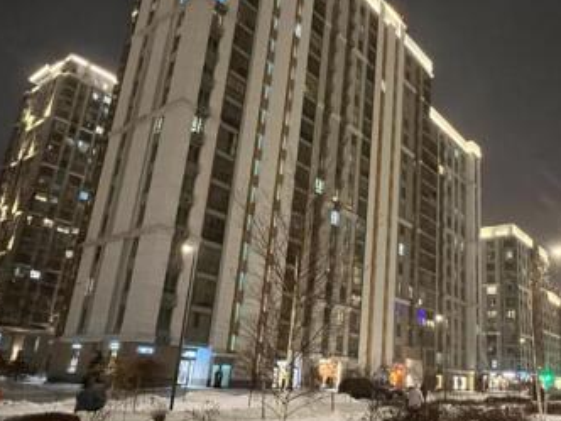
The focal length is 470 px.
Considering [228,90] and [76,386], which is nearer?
[76,386]

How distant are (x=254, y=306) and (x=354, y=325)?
16.7 meters

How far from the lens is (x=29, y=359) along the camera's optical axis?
77.5m

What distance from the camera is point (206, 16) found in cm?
5476

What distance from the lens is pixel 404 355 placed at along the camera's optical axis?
6538 cm

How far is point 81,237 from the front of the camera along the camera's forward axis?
62.1 metres

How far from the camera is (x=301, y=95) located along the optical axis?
61119mm

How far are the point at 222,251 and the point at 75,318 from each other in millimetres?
16264

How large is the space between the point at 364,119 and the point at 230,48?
22948mm

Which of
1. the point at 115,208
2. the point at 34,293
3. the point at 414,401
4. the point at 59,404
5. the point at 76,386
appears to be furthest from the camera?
the point at 34,293

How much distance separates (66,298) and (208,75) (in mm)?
28848

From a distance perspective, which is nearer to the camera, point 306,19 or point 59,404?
point 59,404

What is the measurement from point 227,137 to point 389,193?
1106 inches

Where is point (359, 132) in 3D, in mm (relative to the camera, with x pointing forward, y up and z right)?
(67275, 11148, 11679)

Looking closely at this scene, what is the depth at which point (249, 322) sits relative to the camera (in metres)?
46.8

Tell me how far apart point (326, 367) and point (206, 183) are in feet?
84.0

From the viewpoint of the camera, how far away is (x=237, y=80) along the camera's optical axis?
184ft

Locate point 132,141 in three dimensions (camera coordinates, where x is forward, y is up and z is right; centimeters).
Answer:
(5545, 724, -1496)

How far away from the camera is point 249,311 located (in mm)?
48427

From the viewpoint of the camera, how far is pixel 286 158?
57.0m

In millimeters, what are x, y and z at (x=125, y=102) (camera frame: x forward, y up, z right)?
(60960, 12419, -17053)

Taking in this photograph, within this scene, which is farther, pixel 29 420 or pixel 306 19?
pixel 306 19

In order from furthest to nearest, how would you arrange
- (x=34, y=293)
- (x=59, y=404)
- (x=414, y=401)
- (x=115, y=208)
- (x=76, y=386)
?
(x=34, y=293), (x=115, y=208), (x=76, y=386), (x=59, y=404), (x=414, y=401)
